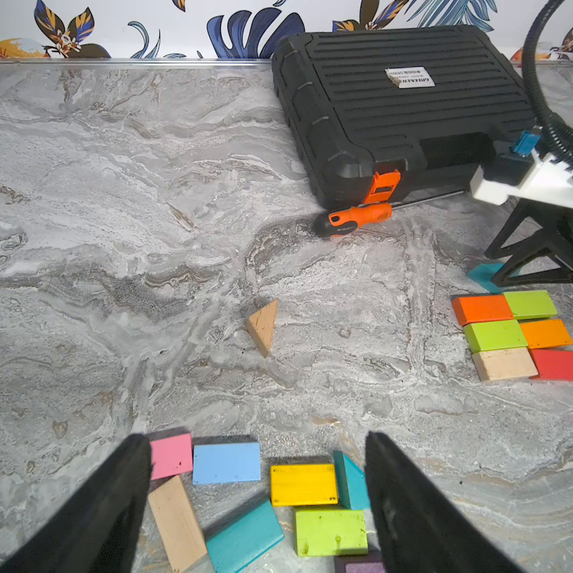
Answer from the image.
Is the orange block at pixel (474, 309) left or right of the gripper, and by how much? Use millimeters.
254 mm right
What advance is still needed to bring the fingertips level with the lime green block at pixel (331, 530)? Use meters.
0.087 m
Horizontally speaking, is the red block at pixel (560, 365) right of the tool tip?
yes
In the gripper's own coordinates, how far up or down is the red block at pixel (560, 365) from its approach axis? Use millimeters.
160 mm down
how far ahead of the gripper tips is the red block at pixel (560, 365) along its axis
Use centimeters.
21.0 cm
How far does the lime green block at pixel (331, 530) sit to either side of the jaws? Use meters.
0.061 m right
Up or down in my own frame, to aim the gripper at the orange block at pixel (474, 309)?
down
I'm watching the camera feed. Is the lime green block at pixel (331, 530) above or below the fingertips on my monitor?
below
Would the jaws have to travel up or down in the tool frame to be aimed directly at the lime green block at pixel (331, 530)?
down
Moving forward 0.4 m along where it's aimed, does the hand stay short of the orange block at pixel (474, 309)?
no
